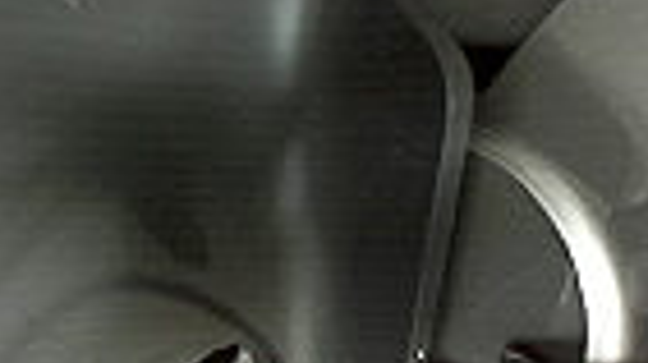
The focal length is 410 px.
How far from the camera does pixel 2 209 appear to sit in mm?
99

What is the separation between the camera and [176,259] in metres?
0.127

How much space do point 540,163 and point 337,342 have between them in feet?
0.306

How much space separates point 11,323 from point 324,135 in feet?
0.345

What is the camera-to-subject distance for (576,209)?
4.32 inches

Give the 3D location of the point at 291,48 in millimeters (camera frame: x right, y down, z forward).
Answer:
(-10, -41, 129)

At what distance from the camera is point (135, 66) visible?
0.110 m

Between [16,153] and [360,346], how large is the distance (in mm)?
127

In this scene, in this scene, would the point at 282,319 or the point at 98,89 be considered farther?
the point at 282,319

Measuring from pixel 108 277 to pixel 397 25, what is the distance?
111mm

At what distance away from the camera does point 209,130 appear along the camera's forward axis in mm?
123

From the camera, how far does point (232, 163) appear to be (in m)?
0.129

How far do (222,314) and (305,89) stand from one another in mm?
82

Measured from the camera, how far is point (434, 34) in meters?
0.116

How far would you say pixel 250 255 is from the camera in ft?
0.460

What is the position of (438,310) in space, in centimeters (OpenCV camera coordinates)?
(4.1, 4.6, 14.6)

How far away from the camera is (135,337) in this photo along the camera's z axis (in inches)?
4.84

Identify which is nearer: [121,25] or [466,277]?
[121,25]

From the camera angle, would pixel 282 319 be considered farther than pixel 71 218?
Yes

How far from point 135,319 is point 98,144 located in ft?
0.179

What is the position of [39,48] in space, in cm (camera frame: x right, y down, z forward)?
(-6.9, -3.3, 9.8)
